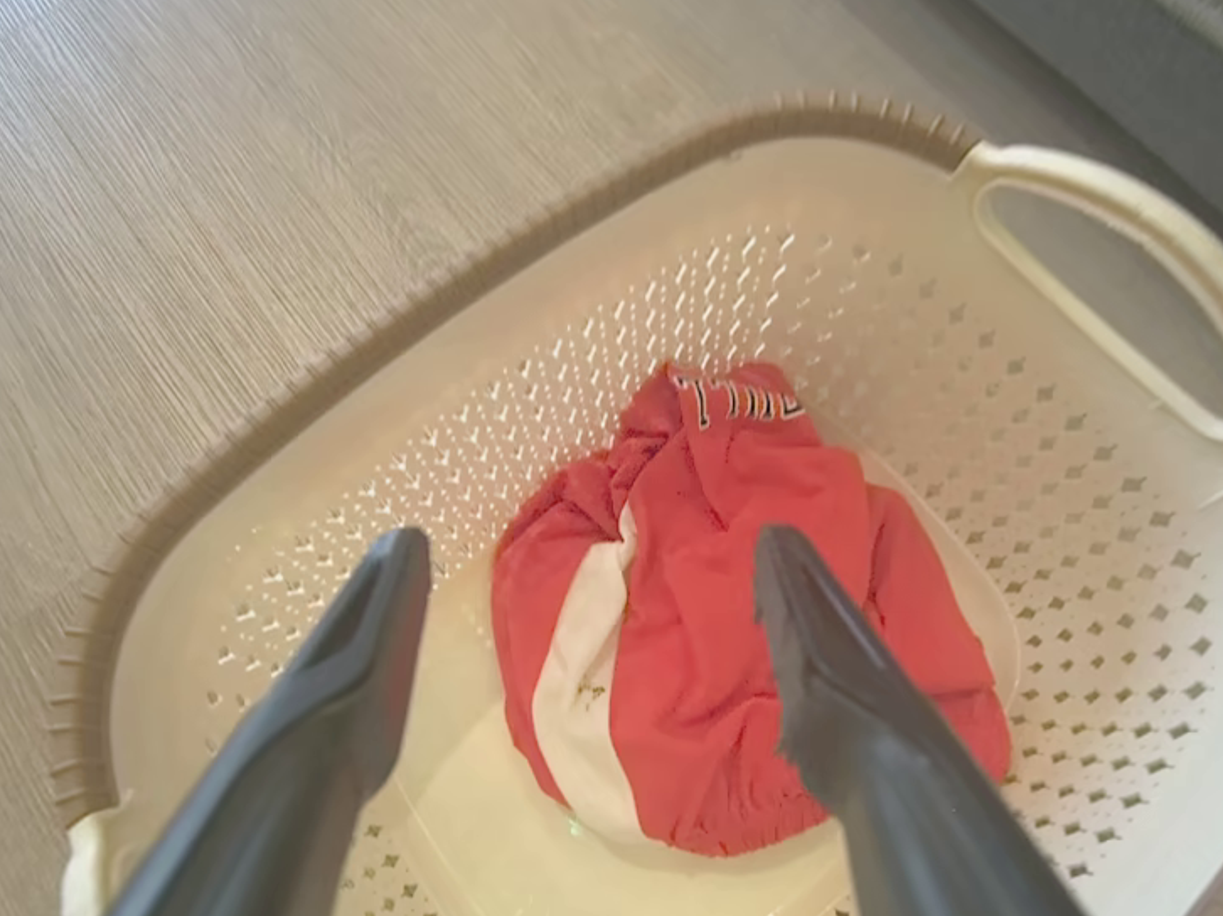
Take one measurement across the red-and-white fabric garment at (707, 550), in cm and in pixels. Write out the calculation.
Actual size ~ 17.4 cm
Endpoints: (657, 376), (789, 835)
Size in pixels = sqrt((789 - 657)**2 + (835 - 376)**2) = 478 px
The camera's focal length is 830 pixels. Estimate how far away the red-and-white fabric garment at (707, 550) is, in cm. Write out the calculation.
Distance = focal length * actual size / size in pixels = 830 * 17.4 / 478 = 30.2 cm
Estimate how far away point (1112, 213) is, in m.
0.209
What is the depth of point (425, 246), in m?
0.411
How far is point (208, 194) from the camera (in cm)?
42.3
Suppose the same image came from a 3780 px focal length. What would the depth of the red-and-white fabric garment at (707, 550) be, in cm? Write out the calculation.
Distance = focal length * actual size / size in pixels = 3780 * 17.4 / 478 = 137.6 cm
